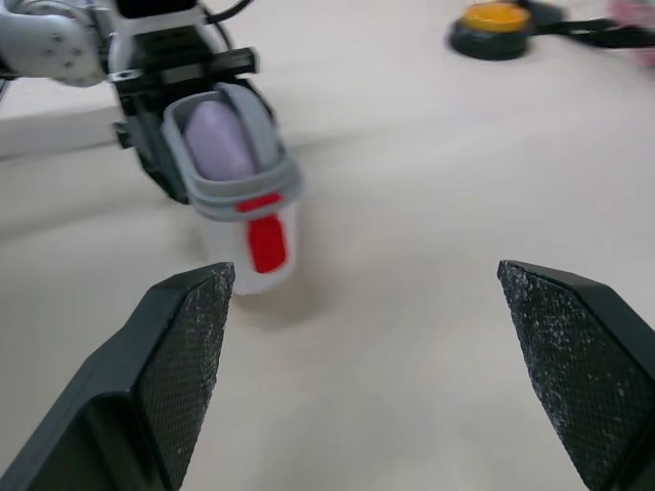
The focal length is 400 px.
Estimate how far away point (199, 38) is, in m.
0.207
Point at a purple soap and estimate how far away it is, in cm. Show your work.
Location: (215, 135)
Edges: (190, 151), (245, 133)
Apparent size = sqrt((245 - 190)^2 + (151 - 133)^2) = 58 px
Physical size: about 2.4 cm
Depth = focal length * physical size / apparent size = 400 * 2.4 / 58 = 16.6 cm
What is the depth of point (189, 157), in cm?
16.5
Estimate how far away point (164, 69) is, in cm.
19.4
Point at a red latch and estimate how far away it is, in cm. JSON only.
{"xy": [267, 244], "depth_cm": 16.7}
